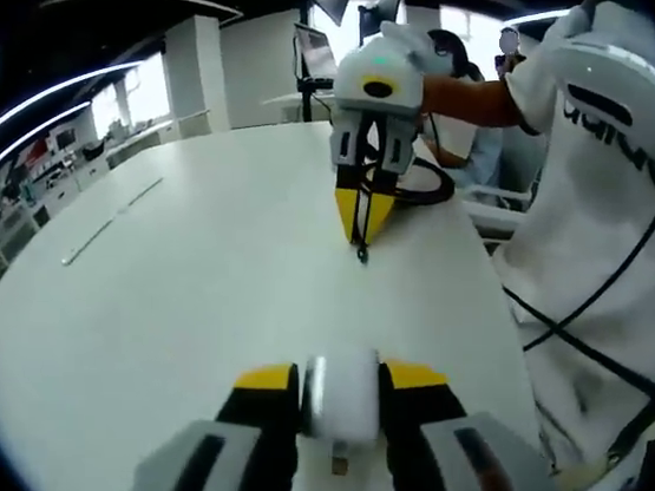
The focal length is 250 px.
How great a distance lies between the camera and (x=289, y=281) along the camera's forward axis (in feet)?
0.66

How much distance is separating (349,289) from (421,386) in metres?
0.12

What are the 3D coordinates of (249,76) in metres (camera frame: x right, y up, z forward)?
(-1.618, 3.456, 4.042)

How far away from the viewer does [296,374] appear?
0.333 ft

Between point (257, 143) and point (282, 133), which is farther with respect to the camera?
point (282, 133)

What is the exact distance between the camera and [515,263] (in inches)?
11.16

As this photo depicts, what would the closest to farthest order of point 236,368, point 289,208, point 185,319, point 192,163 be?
point 236,368 < point 185,319 < point 289,208 < point 192,163

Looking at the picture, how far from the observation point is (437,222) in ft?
0.83

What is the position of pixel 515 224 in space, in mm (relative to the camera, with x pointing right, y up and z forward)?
(365, 42, 384)

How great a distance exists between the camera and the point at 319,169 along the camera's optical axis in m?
0.39

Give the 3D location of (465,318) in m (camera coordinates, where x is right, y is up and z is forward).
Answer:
(0.101, -0.053, 0.156)

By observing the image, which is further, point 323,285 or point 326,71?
point 326,71

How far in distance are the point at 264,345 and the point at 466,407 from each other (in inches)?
5.34

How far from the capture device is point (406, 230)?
0.805 ft

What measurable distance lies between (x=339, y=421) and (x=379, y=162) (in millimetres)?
209

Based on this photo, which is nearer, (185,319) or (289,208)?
(185,319)

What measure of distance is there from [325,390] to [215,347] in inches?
3.86

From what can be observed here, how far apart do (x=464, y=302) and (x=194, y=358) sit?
0.20m

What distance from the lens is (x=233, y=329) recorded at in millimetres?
165

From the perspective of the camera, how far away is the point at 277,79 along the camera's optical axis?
405.4 cm

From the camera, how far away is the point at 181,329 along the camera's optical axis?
0.16 metres

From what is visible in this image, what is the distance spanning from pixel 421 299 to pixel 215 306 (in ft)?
0.53

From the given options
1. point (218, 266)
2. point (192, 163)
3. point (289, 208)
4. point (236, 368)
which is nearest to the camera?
point (236, 368)
